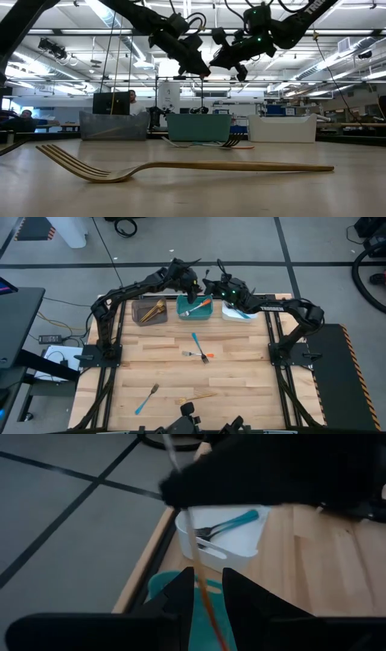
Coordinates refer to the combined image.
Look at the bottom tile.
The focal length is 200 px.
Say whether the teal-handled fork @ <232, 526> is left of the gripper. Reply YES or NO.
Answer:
NO.
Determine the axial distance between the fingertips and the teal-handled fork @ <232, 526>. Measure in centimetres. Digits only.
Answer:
30.9
